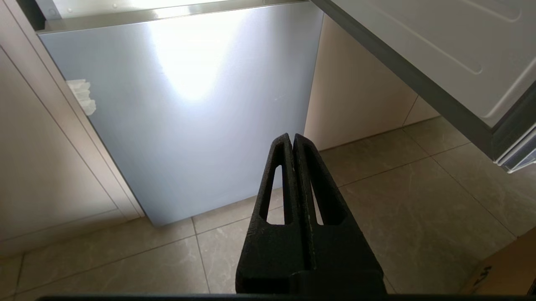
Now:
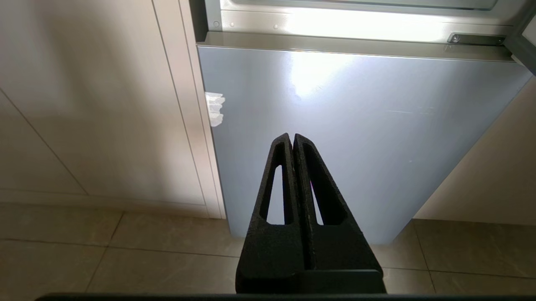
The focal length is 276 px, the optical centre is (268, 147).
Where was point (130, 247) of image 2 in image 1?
[45, 283]
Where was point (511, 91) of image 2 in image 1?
[317, 25]
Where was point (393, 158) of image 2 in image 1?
[262, 101]
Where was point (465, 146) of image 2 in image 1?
[309, 76]
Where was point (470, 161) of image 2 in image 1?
[324, 91]
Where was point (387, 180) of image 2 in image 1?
[267, 123]
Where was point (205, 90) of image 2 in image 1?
[65, 79]
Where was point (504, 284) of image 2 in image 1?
[379, 179]
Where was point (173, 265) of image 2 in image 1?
[104, 278]
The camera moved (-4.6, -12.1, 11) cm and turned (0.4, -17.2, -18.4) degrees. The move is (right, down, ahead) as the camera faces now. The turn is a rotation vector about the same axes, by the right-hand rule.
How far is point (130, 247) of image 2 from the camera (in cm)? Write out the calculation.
Same point in image 1: (45, 283)
Lens distortion: small
Without the rotation = (45, 283) rotated by (-0.4, 17.2, 18.4) degrees = (132, 209)
Parallax in y = 209 − 247 = -38 px
Pixels from centre = 209 − 147 = 62 px
Depth = (focal length × move down − pixels from centre × move ahead) / parallax = (276 × (-12.1) − 62 × 11) / (-38) = (-3339.6 − 682) / (-38) = -4021.6 / (-38) = 105.8 cm
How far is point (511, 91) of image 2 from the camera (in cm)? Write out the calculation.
Same point in image 1: (317, 25)
Lens distortion: small
Without the rotation = (317, 25) rotated by (-0.4, 17.2, 18.4) degrees = (451, 50)
Parallax in x = 451 − 511 = -60 px
Pixels from centre = 451 − 268 = 183 px
Depth = (focal length × move right − pixels from centre × move ahead) / parallax = (276 × (-4.6) − 183 × 11) / (-60) = (-1269.6 − 2013) / (-60) = -3282.6 / (-60) = 54.7 cm
